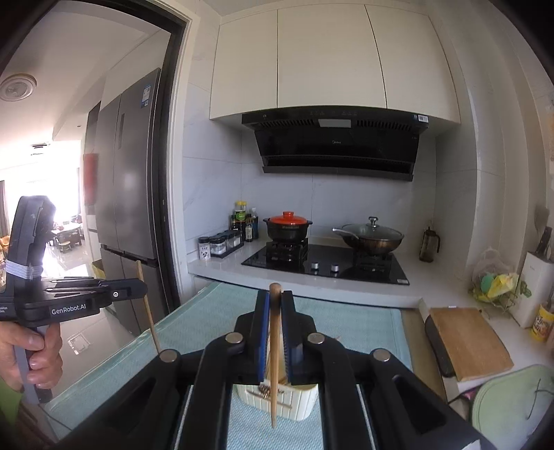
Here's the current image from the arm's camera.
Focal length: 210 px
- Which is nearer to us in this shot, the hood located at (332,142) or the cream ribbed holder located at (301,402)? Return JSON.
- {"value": "cream ribbed holder"}
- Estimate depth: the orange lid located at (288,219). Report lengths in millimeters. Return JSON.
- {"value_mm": 1032}
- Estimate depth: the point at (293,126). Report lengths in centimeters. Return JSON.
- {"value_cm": 98.6}
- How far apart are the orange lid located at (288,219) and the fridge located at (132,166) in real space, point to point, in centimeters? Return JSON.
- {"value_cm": 89.3}
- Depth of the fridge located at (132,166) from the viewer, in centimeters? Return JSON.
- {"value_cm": 91.3}
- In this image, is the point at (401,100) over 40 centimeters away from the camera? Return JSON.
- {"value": true}
